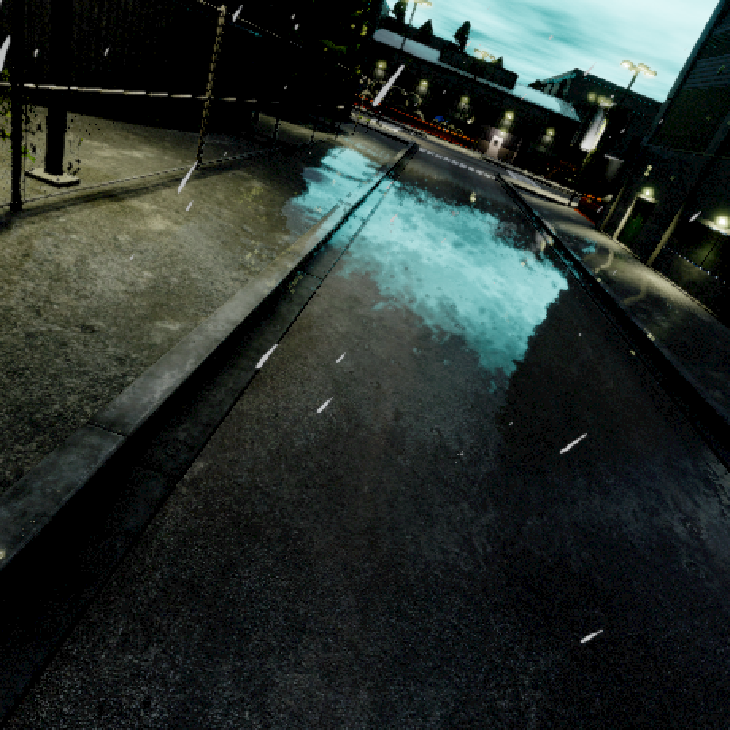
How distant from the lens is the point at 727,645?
4258mm

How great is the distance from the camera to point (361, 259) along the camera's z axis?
1004 centimetres

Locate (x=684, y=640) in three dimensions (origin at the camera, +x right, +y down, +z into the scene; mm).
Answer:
(2635, 2256, 4149)

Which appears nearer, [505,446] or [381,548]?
[381,548]

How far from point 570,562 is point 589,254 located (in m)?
20.4

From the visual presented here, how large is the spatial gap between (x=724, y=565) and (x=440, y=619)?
362 centimetres

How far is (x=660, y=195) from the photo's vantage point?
24825 millimetres

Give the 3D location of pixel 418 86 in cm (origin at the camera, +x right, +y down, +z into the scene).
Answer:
(718, -3701, 6654)

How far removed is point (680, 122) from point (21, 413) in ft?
103

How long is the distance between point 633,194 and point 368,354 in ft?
91.1

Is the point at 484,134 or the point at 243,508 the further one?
the point at 484,134

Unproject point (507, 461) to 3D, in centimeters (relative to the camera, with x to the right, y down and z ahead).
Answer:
(157, 105, 556)

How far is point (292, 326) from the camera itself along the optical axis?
21.8 feet

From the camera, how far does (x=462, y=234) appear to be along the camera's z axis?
620 inches

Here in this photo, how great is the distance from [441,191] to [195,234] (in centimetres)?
1665

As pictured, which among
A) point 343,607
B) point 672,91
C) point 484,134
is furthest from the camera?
point 484,134

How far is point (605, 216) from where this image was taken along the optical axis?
3031 cm

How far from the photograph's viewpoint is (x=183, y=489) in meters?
3.81

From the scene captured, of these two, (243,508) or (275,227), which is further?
(275,227)

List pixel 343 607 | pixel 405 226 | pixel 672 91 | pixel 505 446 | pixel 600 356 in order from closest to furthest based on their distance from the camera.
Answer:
pixel 343 607 → pixel 505 446 → pixel 600 356 → pixel 405 226 → pixel 672 91

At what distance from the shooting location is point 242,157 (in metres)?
13.9

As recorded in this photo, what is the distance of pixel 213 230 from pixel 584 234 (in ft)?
78.4

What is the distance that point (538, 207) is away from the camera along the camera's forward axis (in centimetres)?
3318
